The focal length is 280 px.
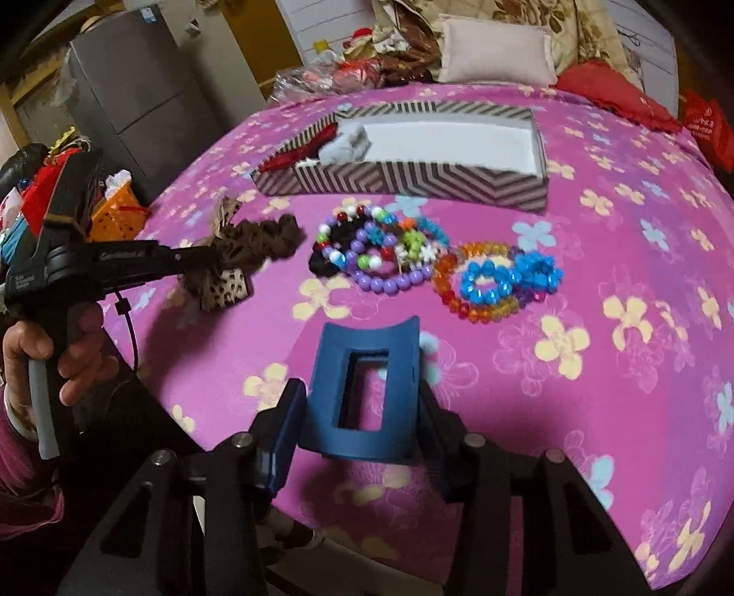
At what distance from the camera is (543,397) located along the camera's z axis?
0.116 metres

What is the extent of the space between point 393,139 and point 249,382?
348 millimetres

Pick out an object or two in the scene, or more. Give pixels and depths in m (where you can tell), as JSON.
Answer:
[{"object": "orange basket", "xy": [117, 211]}, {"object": "striped box", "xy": [413, 179], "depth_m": 0.223}, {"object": "blue rectangular hair clip", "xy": [367, 390], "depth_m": 0.149}, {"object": "grey cabinet", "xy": [133, 96]}]

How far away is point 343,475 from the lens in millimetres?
125

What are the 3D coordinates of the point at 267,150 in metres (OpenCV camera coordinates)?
(-0.177, -0.333, 0.484)

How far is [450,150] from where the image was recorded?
10.87 inches

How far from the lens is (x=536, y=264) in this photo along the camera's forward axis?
14.4 centimetres

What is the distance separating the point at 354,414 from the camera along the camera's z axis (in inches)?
5.64

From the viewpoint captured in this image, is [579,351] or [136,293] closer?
[579,351]

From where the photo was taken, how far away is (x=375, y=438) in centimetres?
10.4

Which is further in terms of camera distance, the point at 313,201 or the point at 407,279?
the point at 313,201

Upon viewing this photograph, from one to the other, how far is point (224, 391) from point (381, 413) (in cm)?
11.1

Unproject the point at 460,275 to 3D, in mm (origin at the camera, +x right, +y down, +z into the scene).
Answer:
(70, -25, 174)

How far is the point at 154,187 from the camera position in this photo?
0.986 metres

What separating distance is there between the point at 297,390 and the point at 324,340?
0.033 m

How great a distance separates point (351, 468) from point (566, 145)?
0.428 meters

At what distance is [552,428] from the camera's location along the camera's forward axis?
0.345ft

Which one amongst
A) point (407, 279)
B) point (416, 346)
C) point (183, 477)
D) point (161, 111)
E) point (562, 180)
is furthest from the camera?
point (161, 111)
